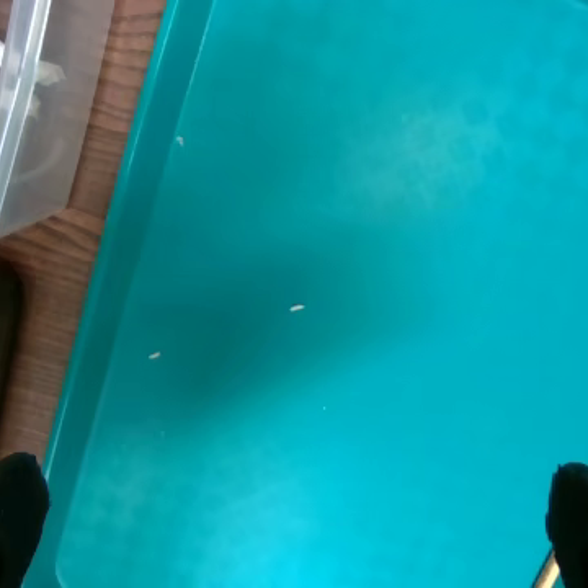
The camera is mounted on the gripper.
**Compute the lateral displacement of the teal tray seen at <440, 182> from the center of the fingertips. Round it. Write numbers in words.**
Seven centimetres to the right.

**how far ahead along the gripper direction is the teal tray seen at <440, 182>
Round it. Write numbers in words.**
Eighteen centimetres.

